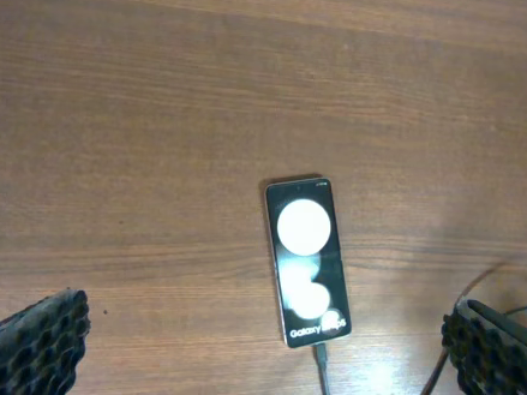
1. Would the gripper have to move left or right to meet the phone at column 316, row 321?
right
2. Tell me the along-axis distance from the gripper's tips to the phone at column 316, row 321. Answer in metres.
0.221
